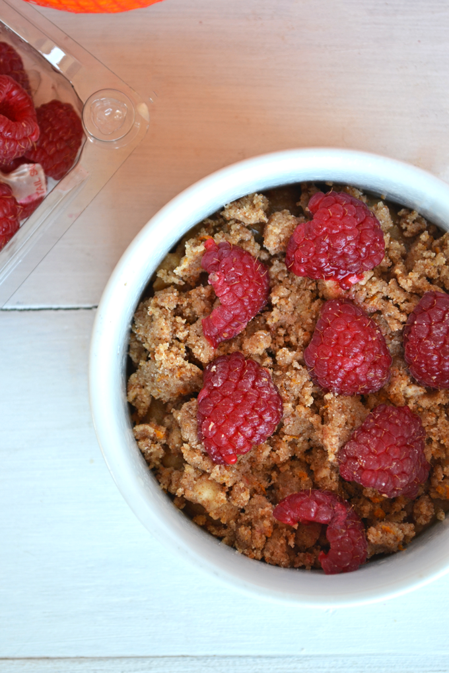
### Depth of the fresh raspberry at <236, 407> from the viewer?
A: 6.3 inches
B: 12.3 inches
A

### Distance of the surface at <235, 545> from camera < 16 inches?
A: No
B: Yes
B

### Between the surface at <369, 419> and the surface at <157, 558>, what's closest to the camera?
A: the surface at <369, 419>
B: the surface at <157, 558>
A

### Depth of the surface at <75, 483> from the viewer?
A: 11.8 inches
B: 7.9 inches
B

